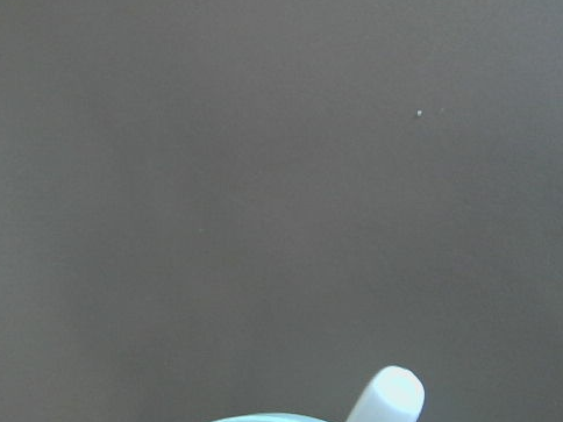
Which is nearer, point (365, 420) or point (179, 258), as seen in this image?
point (365, 420)

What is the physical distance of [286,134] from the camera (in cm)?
24.7

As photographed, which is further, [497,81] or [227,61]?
[227,61]

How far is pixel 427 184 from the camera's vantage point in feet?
0.736

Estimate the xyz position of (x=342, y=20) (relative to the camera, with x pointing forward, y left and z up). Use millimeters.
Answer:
(243, -27, 85)

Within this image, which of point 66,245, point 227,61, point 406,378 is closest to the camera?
point 406,378

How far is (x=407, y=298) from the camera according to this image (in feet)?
0.731

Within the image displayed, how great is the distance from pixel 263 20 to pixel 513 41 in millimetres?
110

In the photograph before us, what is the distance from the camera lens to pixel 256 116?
25.3cm

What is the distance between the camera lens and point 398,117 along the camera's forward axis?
23.1cm

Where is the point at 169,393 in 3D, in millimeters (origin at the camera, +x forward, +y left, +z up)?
(257, 54, -88)

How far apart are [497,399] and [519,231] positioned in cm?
6.7

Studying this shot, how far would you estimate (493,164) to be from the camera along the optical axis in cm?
21.7

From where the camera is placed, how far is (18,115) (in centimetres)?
30.2

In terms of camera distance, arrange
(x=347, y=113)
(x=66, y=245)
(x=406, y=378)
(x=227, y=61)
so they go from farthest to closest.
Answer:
(x=66, y=245) → (x=227, y=61) → (x=347, y=113) → (x=406, y=378)

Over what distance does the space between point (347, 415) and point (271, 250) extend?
0.260 feet

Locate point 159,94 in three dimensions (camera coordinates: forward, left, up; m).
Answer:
(0.272, 0.061, 0.058)

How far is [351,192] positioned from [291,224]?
31mm

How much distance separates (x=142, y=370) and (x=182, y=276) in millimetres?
51

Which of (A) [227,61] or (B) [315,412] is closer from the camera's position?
(B) [315,412]

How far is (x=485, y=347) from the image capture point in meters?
0.211

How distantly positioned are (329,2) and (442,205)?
10.4 centimetres

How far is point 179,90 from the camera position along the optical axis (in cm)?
26.8
